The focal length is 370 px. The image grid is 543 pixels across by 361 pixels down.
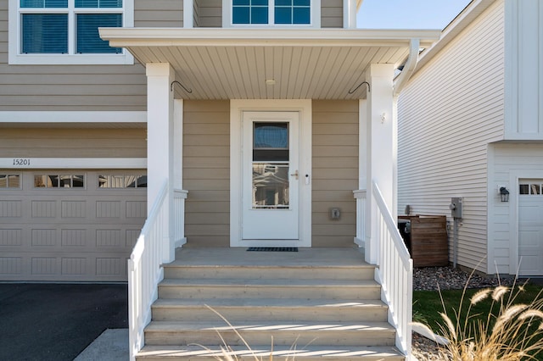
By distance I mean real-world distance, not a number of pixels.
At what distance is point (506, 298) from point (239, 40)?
531cm

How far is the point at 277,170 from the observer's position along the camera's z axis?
5.34 meters

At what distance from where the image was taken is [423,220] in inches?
322

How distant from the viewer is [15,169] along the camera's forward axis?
5621mm

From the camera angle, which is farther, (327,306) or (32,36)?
(32,36)

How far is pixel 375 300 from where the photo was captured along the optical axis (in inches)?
140

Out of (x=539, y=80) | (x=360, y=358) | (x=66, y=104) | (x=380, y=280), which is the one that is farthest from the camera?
(x=539, y=80)

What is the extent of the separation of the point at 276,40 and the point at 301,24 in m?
2.10

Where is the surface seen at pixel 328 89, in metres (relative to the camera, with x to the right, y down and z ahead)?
(0.75, -1.19, 4.81)

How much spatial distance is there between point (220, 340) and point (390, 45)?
3.14 metres

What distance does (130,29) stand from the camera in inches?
135

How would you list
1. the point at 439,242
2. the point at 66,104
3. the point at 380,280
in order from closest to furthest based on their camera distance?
the point at 380,280 < the point at 66,104 < the point at 439,242

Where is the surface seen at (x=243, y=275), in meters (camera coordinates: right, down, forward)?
(-0.30, 1.00, 3.85)

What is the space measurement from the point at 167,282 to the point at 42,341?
55.4 inches

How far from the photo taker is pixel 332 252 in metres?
4.68

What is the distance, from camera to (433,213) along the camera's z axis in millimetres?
9297

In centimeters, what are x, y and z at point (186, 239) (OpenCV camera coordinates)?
(-117, 81, 508)

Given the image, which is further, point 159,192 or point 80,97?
point 80,97

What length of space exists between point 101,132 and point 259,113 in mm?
2424

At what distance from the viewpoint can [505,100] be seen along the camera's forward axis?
6590 millimetres

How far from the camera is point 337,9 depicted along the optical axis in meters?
5.31

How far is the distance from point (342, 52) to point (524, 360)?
3351 millimetres

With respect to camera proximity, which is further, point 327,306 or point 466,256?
point 466,256
